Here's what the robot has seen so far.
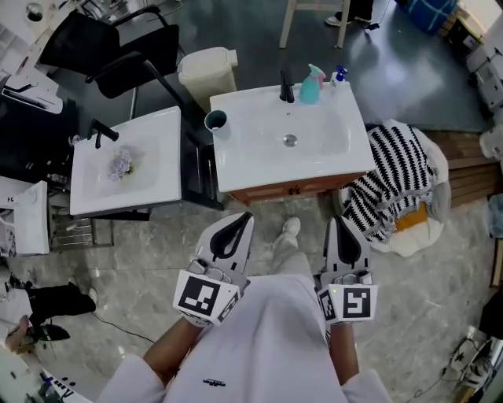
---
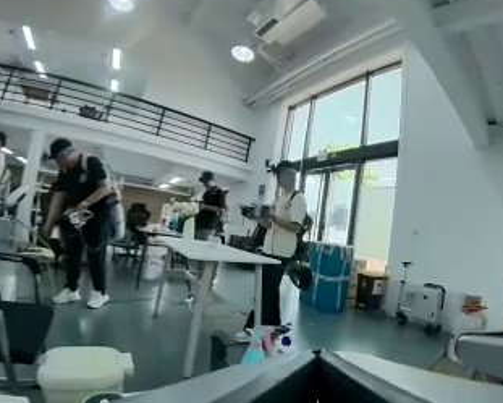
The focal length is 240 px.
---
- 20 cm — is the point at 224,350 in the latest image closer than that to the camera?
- no
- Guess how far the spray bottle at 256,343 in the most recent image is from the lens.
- 57 cm
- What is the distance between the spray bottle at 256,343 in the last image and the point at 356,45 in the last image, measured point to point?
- 499 cm
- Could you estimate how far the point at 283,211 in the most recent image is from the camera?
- 201 cm
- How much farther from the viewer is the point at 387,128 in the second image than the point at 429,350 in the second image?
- 211 cm
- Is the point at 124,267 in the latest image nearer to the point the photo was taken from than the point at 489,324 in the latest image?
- no
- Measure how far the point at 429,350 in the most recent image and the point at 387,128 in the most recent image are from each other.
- 346 cm
